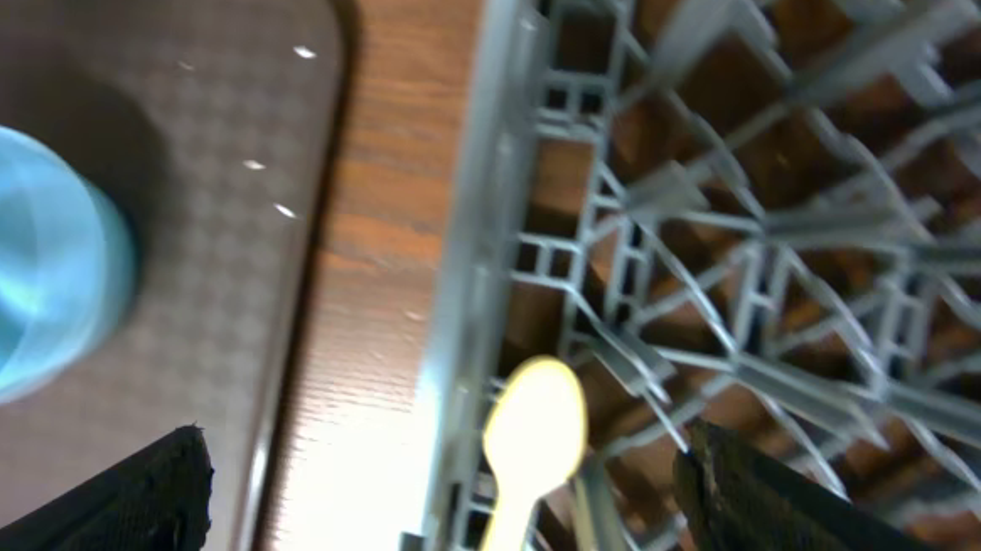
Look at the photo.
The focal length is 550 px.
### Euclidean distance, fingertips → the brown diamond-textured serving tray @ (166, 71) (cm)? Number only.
25.1

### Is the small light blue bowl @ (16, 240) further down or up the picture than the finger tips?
up

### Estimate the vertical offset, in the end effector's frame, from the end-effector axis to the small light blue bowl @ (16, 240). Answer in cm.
down 2.7

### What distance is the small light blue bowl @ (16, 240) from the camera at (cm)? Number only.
27.0

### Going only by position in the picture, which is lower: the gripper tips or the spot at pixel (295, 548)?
the spot at pixel (295, 548)

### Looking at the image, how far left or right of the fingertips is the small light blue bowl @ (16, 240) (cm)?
left 21.1

